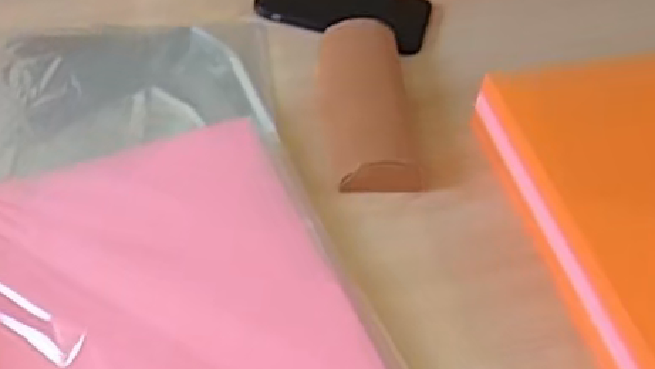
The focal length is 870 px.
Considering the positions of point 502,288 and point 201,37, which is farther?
point 201,37

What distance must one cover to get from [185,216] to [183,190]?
2.7 cm

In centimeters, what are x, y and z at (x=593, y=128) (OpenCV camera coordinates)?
(19.9, -4.3, 65.8)

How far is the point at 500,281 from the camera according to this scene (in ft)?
2.007

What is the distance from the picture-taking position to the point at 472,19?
0.813 metres

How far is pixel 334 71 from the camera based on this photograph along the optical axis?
69.7 centimetres

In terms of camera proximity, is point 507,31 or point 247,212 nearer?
point 247,212

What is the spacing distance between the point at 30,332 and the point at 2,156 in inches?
6.77

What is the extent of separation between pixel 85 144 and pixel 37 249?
113mm

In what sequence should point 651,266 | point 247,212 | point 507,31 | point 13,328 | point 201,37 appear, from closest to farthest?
point 13,328 → point 247,212 → point 651,266 → point 201,37 → point 507,31

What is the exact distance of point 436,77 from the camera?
75.6 cm

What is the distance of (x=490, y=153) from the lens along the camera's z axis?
700 millimetres

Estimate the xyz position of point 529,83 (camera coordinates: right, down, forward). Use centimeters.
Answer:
(15.5, -7.9, 67.3)

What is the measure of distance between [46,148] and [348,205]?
0.228 meters

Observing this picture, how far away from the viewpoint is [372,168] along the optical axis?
62.9cm

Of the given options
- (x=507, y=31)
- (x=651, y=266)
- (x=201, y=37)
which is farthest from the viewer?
(x=507, y=31)

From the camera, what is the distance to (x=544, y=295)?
0.611 m

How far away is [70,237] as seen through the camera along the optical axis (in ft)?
1.830

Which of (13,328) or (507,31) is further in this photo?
(507,31)

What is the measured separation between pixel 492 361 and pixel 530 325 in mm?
41

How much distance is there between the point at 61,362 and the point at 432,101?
0.382m

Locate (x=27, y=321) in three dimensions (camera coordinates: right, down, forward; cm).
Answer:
(-17.6, 8.0, 50.5)

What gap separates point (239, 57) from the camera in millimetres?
720
